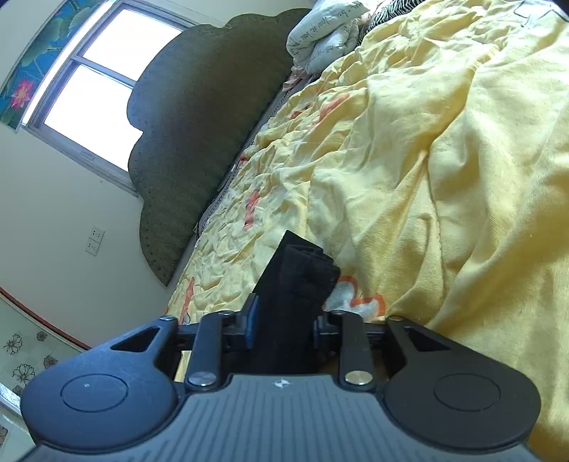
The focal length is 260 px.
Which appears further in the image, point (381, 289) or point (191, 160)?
point (191, 160)

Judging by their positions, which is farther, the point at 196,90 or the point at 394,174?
the point at 196,90

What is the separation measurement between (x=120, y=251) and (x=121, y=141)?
665 millimetres

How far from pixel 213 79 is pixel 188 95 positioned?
17.5cm

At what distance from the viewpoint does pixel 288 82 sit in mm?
1132

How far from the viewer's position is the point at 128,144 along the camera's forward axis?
4.376 ft

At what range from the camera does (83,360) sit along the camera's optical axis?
5.2cm

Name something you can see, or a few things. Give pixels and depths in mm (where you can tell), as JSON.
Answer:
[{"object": "pants", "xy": [297, 281]}, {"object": "bedspread", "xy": [462, 178], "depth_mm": 91}, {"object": "window", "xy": [100, 81]}]

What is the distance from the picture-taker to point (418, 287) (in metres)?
0.097

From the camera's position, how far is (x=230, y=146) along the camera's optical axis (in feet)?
4.706

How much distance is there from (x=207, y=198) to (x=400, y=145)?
1412 mm

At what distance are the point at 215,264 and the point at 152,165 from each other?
1.158 metres

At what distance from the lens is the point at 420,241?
0.349ft

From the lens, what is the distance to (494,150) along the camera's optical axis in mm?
73

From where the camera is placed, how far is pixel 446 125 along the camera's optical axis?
0.112 meters

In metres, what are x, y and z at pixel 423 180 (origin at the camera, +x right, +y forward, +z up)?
(0.072, 0.119, 0.030)

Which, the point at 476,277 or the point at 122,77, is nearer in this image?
the point at 476,277

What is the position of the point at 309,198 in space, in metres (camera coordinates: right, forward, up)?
(0.024, 0.225, 0.034)
